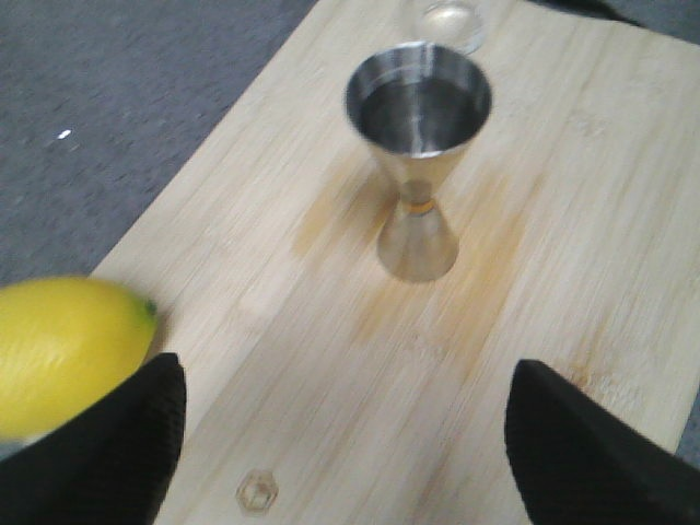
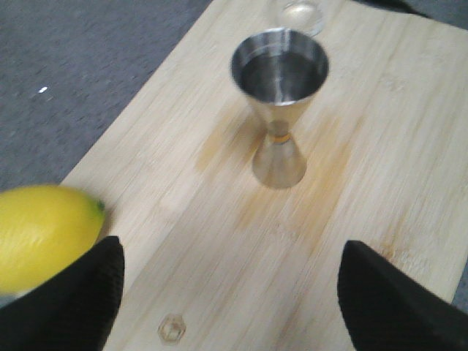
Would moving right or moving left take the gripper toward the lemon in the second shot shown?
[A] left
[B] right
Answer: A
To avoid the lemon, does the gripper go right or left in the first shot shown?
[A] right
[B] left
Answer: A
